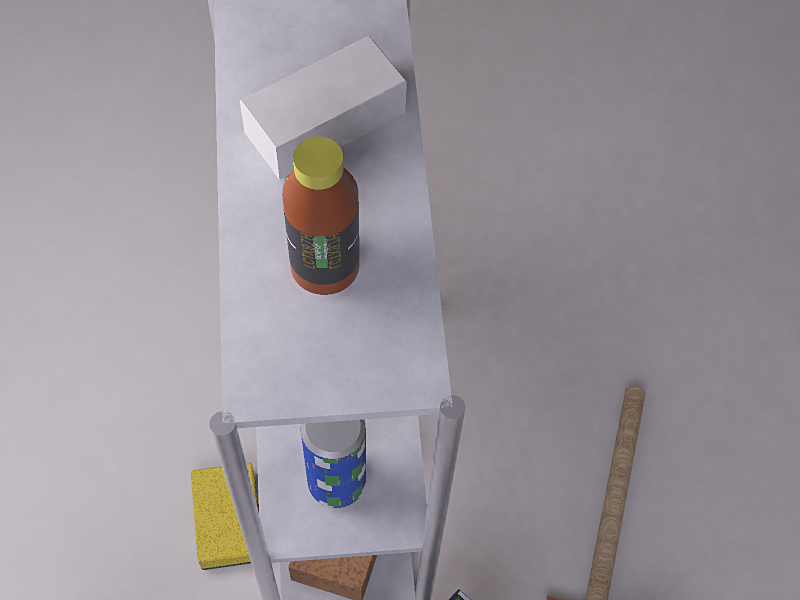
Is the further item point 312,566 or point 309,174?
point 312,566

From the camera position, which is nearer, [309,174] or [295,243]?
[309,174]

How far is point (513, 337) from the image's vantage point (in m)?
1.562

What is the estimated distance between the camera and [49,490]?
4.772 feet

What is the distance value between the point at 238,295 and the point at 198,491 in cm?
62.8

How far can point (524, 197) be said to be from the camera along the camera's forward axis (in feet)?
5.446

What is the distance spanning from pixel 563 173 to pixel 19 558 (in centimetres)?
85.1

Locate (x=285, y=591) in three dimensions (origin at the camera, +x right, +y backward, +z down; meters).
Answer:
(-0.129, -1.394, 0.329)

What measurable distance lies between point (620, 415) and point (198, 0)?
0.864m

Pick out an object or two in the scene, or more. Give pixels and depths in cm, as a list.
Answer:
- bottle [321, 218]: 76.4 cm
- can [335, 461]: 100.0 cm

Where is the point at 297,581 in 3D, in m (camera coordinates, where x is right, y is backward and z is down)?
(-0.116, -1.395, 0.318)

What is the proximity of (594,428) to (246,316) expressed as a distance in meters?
0.764

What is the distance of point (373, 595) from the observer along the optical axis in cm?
139.4

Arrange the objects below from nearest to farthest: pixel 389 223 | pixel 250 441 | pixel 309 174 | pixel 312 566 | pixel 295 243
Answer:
pixel 309 174 < pixel 295 243 < pixel 389 223 < pixel 312 566 < pixel 250 441

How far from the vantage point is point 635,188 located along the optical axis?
1.671 meters

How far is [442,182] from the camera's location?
166.8cm

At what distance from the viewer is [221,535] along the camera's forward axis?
1.397 m

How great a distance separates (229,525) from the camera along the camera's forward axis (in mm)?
1403
